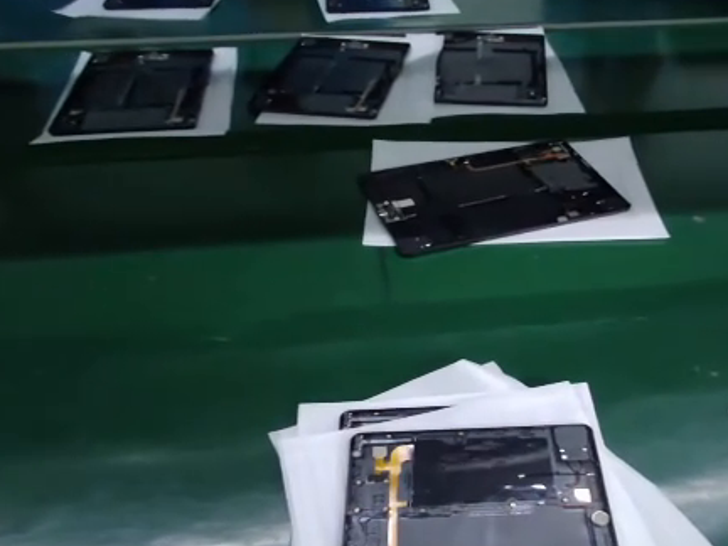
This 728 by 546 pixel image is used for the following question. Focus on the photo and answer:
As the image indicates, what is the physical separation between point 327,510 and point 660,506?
20.3cm

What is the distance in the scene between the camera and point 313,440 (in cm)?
33.4

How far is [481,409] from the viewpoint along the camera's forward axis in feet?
1.08

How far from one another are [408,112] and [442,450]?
51.7cm

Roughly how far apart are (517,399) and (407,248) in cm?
21.8

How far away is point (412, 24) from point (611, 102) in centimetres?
40.5

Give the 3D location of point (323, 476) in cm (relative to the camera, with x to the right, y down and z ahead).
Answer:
(-2.5, 16.5, 31.1)

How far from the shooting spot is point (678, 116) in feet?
2.28

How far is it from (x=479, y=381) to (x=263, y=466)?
16.3 centimetres

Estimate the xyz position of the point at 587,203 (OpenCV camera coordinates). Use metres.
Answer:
(0.219, -0.091, 0.503)

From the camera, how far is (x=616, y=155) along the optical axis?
55.6cm

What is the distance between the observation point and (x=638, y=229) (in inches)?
18.36

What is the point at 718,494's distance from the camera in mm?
279

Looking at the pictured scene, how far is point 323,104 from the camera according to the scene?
688 millimetres

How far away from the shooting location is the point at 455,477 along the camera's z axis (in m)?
0.30

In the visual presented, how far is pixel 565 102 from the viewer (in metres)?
0.65

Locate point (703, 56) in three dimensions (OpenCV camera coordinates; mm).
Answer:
(606, -511, 925)
